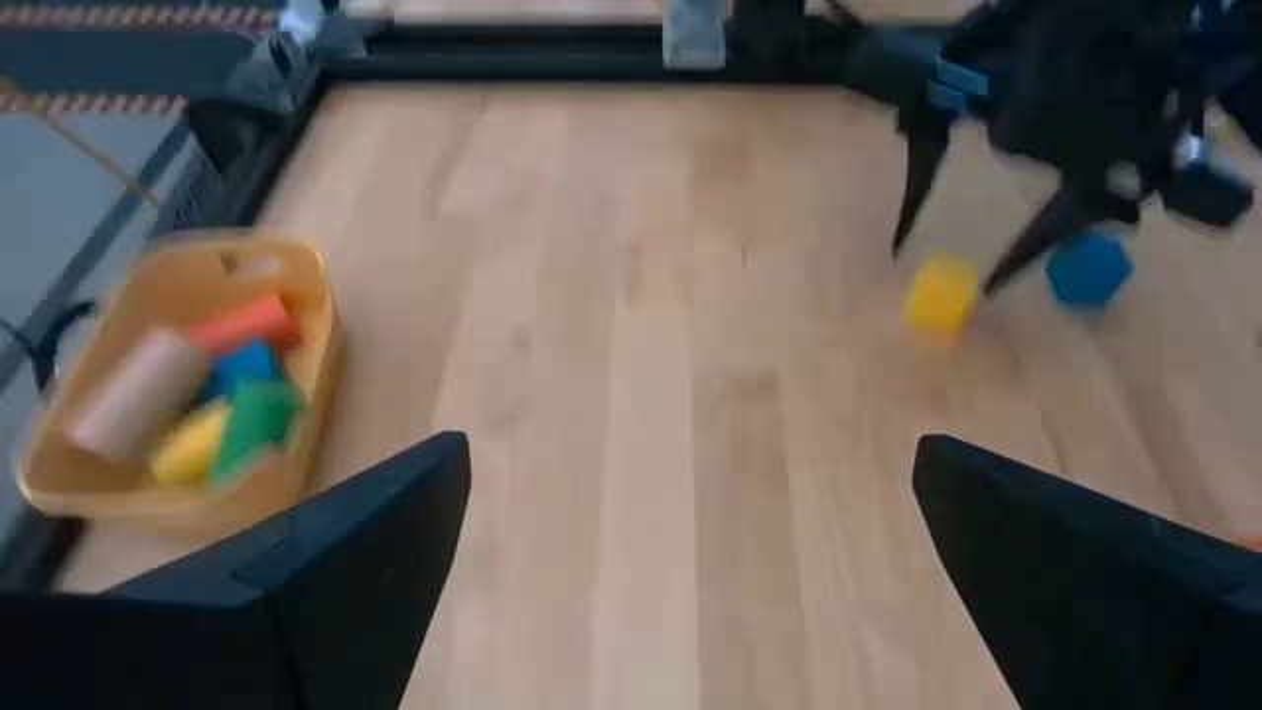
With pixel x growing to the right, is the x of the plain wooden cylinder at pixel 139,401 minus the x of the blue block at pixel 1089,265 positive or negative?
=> Negative.
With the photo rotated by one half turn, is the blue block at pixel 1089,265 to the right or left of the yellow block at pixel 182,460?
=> Left.
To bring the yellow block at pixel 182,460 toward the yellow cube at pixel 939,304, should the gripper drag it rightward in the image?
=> Yes.
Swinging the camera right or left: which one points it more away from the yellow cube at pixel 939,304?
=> Left.
